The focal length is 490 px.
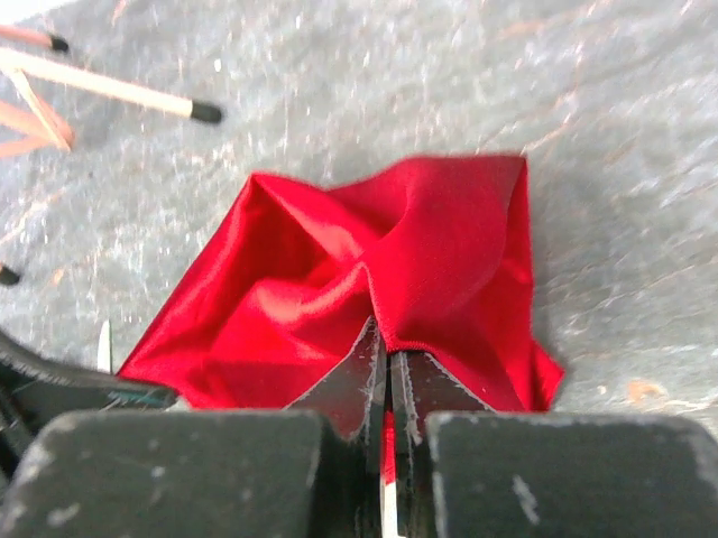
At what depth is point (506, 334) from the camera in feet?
0.889

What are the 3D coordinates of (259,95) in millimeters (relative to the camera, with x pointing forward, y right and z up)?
(465, -93, 163)

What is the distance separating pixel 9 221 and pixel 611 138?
0.677 metres

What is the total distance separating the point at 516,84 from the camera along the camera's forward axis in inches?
13.55

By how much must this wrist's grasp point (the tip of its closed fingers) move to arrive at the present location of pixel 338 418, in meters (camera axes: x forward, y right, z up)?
(-0.075, -0.013, -0.005)

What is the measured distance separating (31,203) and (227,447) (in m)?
0.698

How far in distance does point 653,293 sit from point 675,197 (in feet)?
0.199

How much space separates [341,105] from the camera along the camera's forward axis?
0.416 m

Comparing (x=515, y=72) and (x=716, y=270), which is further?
(x=515, y=72)

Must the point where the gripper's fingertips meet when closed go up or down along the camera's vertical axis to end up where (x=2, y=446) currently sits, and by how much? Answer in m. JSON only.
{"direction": "down", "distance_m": 0.076}

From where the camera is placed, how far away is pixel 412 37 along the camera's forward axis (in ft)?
1.298

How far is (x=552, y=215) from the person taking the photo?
0.314 m

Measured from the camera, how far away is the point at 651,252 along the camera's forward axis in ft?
0.924

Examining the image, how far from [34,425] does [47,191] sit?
0.409m

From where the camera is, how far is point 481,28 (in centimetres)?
36.7

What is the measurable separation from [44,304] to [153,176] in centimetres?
19.6

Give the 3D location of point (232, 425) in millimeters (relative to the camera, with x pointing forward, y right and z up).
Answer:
(35, -9, -11)

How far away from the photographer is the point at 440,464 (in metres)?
0.032

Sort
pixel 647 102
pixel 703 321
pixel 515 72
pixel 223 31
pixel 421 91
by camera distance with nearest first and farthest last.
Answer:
pixel 703 321 → pixel 647 102 → pixel 515 72 → pixel 421 91 → pixel 223 31

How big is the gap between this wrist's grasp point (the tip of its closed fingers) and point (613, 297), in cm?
20.2

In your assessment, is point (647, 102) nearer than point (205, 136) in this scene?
Yes

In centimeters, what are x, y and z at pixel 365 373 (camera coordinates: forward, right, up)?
(9.7, 0.1, -2.1)

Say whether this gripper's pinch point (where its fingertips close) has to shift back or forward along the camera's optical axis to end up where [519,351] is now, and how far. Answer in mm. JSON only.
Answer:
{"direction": "forward", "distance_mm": 129}

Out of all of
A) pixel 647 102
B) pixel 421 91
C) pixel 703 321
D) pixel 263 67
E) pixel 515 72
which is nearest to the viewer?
pixel 703 321

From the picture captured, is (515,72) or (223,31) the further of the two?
(223,31)

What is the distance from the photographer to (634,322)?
0.279 m

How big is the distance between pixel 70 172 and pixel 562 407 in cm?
58.2
